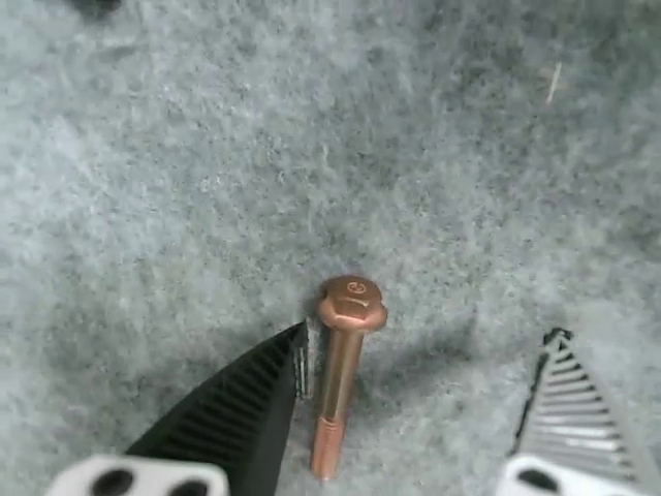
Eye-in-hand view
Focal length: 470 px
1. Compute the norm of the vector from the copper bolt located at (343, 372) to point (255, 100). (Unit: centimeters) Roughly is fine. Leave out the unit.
8
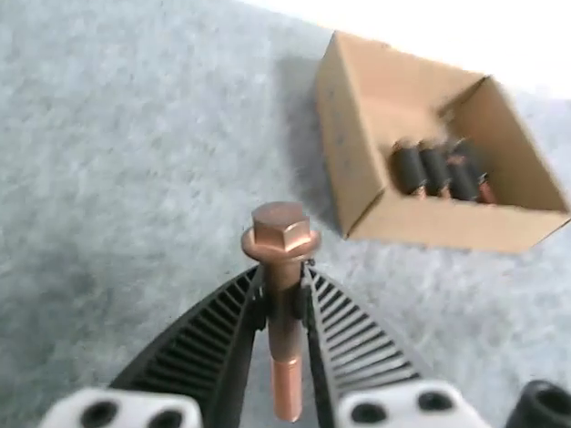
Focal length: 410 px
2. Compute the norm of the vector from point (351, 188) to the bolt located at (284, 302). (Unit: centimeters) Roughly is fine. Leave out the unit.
15
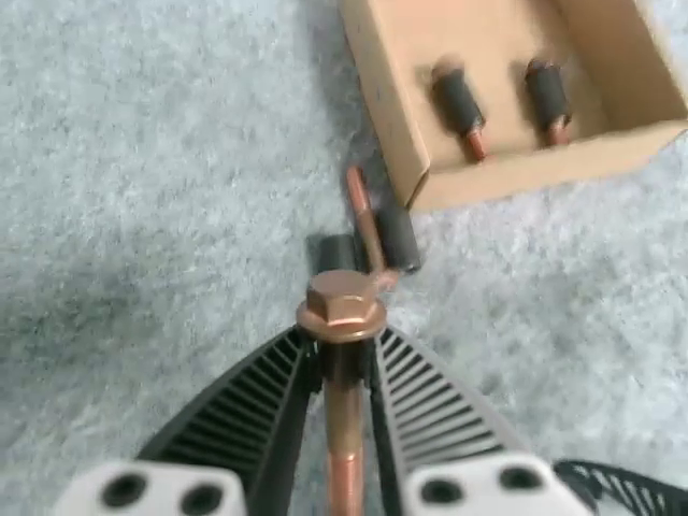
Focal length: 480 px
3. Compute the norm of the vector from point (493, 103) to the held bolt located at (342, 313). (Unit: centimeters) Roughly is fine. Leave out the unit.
23
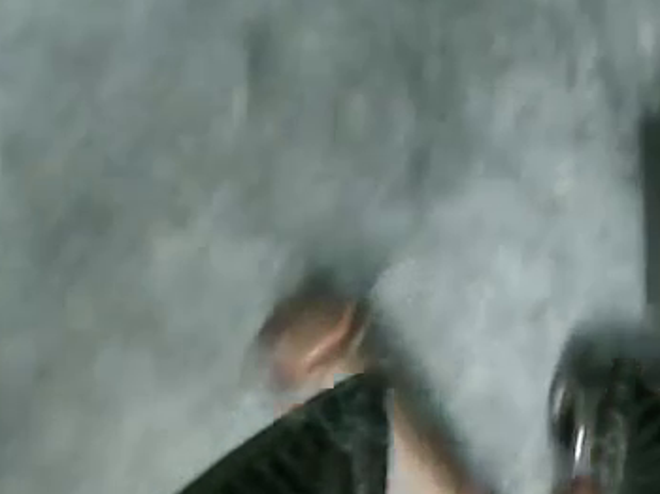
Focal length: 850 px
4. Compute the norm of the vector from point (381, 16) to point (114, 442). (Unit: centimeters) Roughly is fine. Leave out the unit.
9
